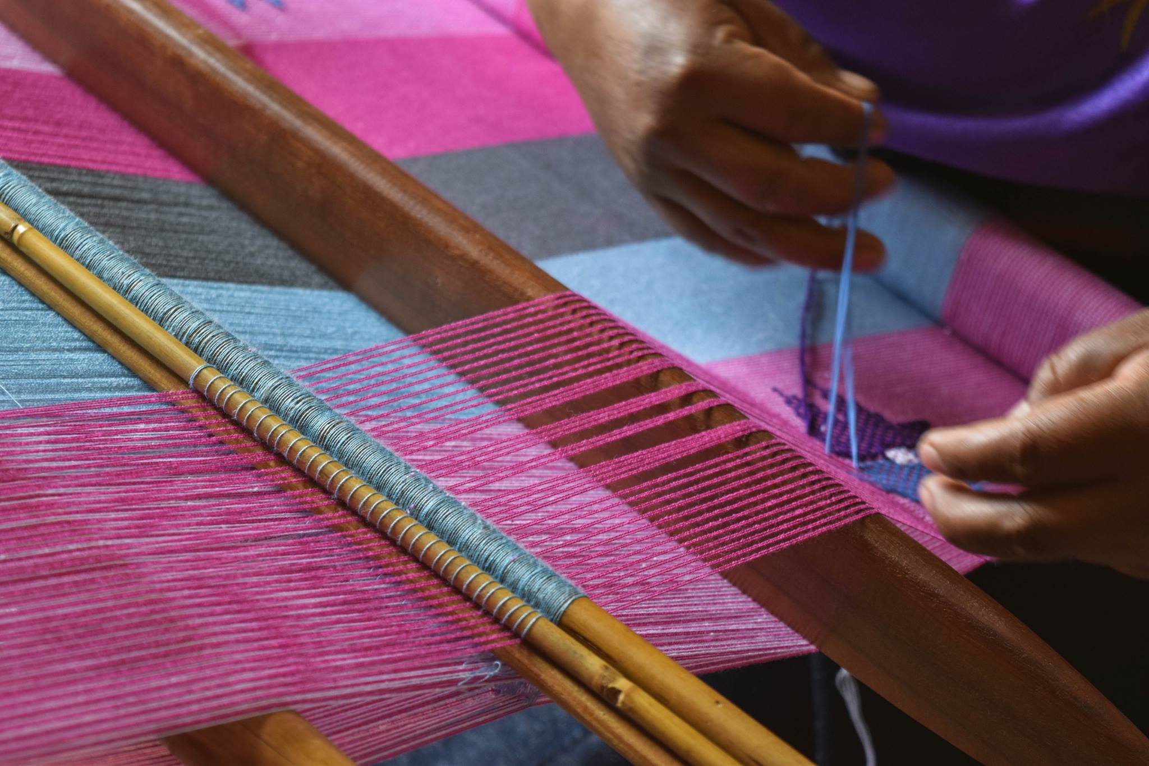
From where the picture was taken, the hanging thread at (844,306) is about 65.8 cm away.
